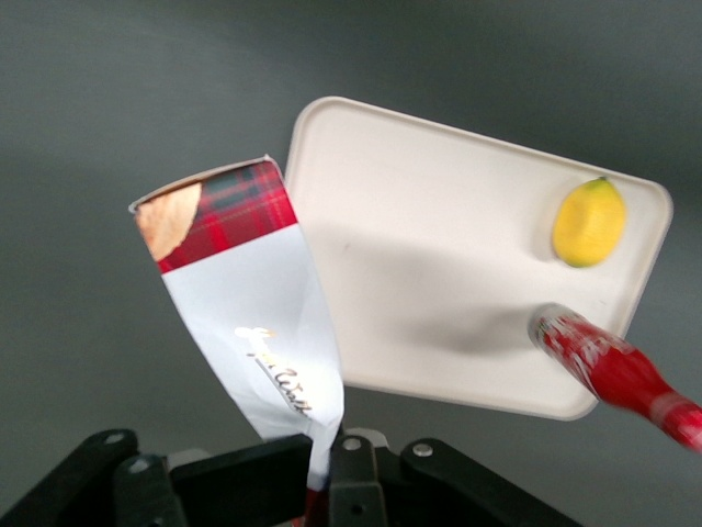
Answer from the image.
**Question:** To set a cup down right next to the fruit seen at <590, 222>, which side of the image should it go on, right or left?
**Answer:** right

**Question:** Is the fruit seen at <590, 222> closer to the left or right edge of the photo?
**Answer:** right

